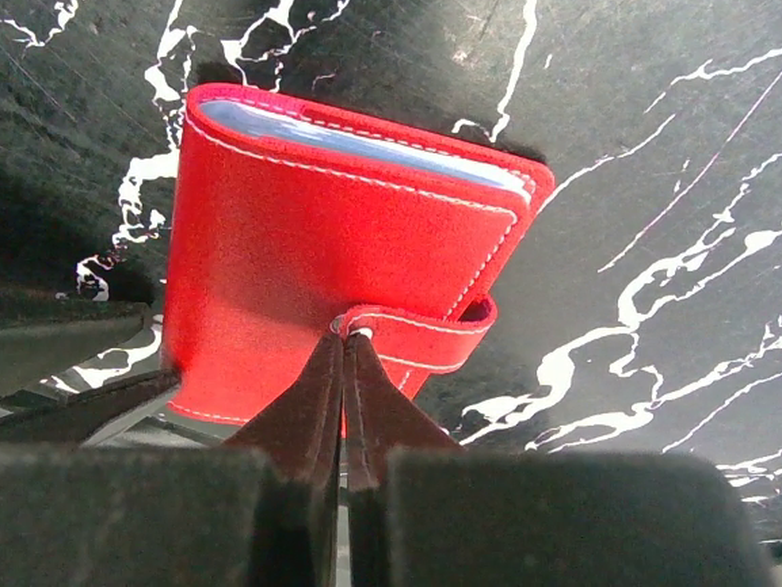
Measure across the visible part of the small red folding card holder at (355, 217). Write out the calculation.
Actual size ~ 7.6 cm
Edges: (171, 246), (488, 287)
Apparent size = sqrt((488 - 171)**2 + (287 - 246)**2) = 320 px
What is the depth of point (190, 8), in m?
0.107
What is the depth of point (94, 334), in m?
0.157
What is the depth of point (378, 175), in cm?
12.0
